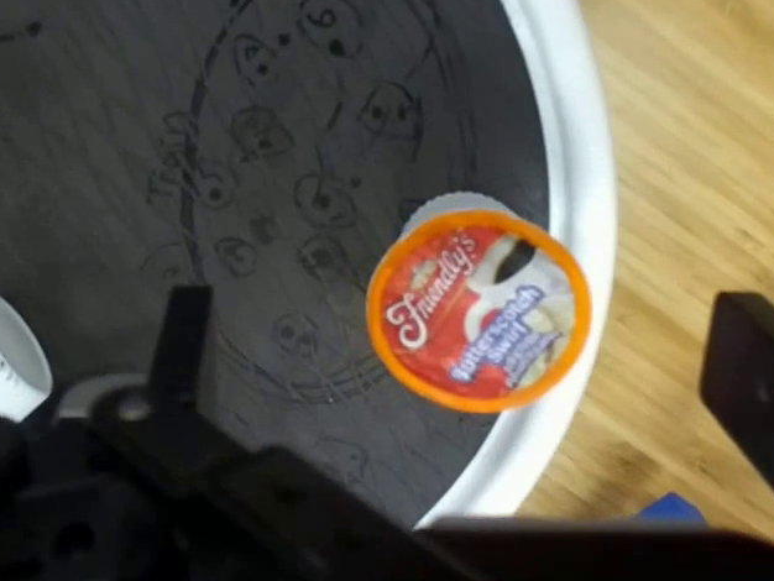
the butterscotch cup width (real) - 2.0 in.
